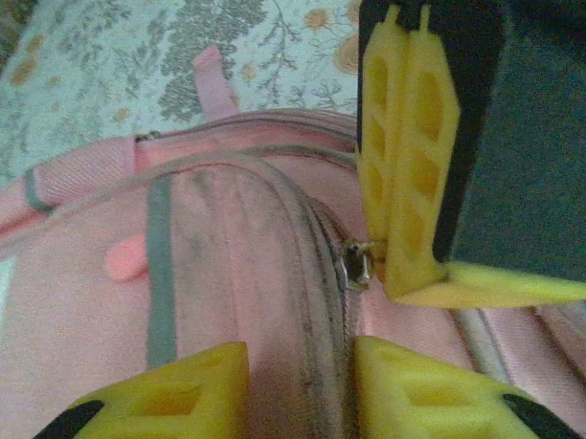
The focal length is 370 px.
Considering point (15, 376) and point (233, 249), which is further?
point (15, 376)

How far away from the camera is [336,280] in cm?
9.1

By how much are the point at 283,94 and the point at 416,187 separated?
229 millimetres

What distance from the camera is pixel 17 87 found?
1.395ft

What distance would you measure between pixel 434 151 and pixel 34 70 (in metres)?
0.510

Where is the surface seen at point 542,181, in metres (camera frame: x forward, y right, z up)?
(0.051, 0.034, 0.005)

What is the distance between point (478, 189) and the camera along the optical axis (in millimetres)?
51

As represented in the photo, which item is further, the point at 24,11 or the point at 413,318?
the point at 24,11

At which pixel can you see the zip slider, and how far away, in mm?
[357,261], 90 mm

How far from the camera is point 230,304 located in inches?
4.29

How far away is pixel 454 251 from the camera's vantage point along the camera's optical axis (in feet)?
0.185

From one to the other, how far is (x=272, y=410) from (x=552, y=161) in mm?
78

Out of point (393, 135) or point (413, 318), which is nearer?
point (393, 135)

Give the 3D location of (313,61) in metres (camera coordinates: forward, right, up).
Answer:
(0.278, 0.015, 0.118)

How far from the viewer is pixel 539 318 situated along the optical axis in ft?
0.359

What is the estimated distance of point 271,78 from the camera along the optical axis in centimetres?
28.8

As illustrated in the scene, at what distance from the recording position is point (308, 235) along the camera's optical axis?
9.7cm

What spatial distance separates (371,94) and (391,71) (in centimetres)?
1.4
